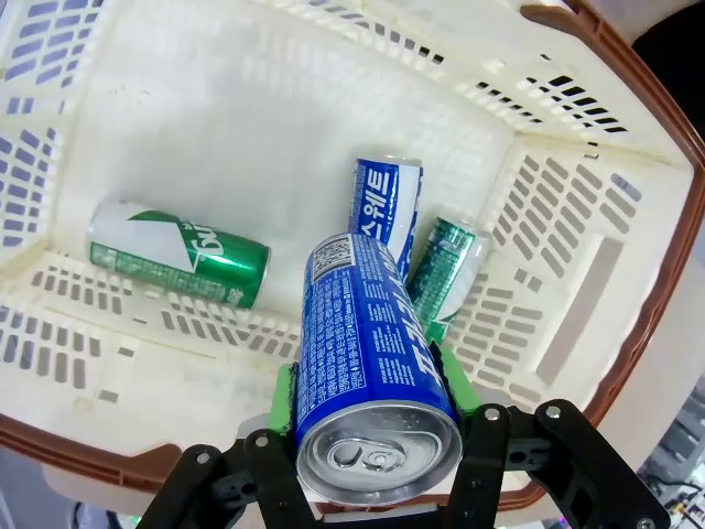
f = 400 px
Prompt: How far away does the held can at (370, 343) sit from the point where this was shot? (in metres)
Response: approx. 0.128 metres

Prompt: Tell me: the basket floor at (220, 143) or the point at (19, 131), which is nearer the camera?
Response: the point at (19, 131)

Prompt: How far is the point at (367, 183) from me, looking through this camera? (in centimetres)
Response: approx. 28.3 centimetres

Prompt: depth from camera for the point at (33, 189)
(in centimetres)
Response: approx. 21.4 centimetres

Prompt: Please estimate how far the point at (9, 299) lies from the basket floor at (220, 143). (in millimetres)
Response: approx. 192 millimetres

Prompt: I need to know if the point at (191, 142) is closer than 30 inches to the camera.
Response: yes

